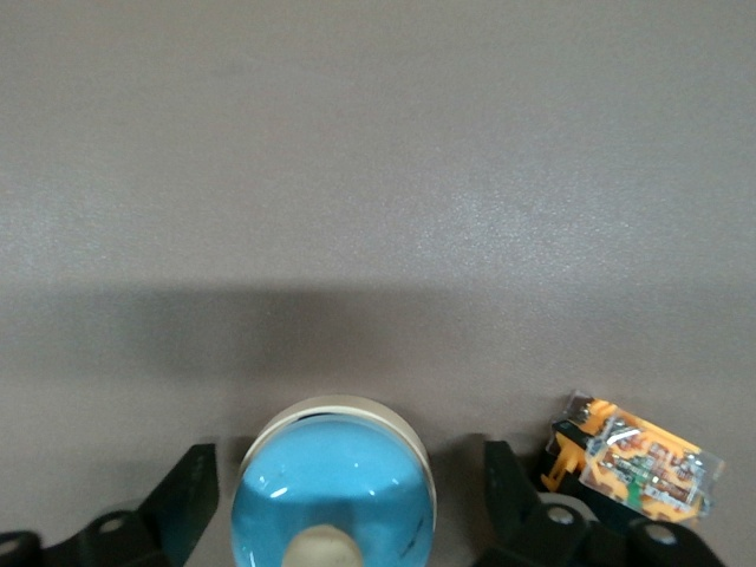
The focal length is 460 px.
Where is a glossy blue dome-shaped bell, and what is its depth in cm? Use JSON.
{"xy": [334, 490], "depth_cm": 11.8}
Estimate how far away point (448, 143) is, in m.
0.15
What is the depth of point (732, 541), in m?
0.15
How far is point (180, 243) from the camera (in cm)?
15.0
